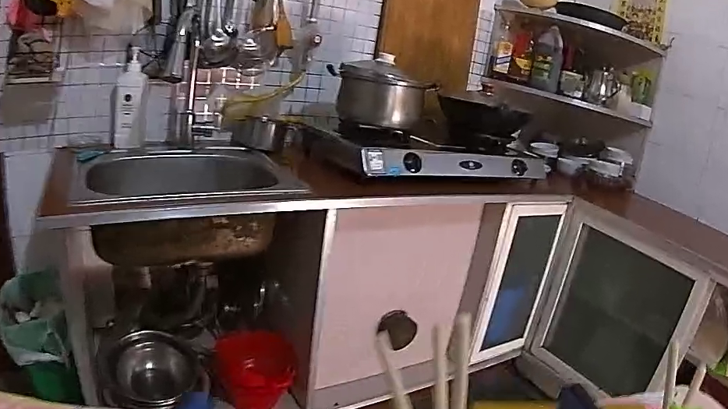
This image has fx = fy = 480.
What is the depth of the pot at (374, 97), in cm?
132.4
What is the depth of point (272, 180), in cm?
110.9
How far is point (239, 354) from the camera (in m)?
1.27
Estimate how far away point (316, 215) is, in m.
1.10
